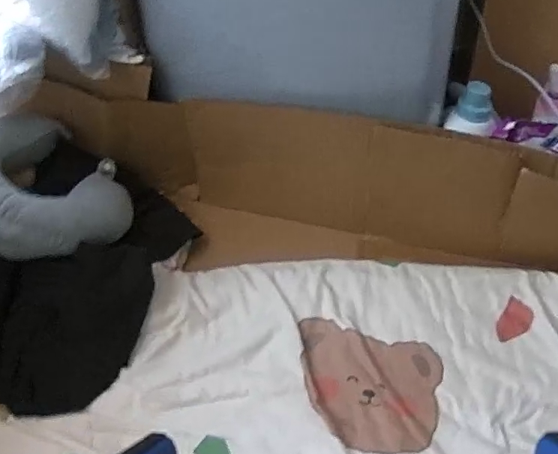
What's the camera depth reading for the surface at 402,104 (millimeters)?
717

What's the camera depth reading for the surface at 150,121 (millimeters)?
811

What's the camera depth reading for the surface at 499,284 (millimeters)?
771

What's the camera depth reading for the surface at 52,293 (millimeters)?
671

What's the camera depth reading for the surface at 223,95 (millimeters)?
769

What's the camera depth reading for the surface at 112,143 (millimeters)?
835

For this image, is the surface at 343,91 less than 500 millimeters away from the camera?
no

